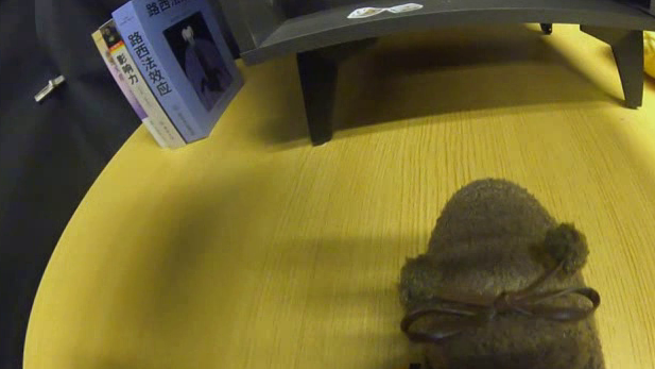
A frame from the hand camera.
Is point (245, 229) nearer the camera than point (418, 39), or is it the reverse? Reply in plain English. I'd say point (245, 229).
distance camera point (335, 56)
Reply in plain English. It's about 0.291 metres away.
How far from the camera would you say the table seen at (225, 273) is? Reply in plain English. The table seen at (225, 273) sits about 0.256 metres away.
Please tell me the depth of point (294, 307) as seen from the camera. Reply in plain English. Its depth is about 0.216 metres.
Which is further into the scene, point (482, 153) or point (193, 12)? Reply in plain English. Point (193, 12) is deeper.
Compute the depth of point (424, 191) in camera coordinates. Reply in plain English. It's 0.250 metres away.
what is distance between point (245, 229) and point (193, 12)
Reply in plain English. They're about 0.347 metres apart.
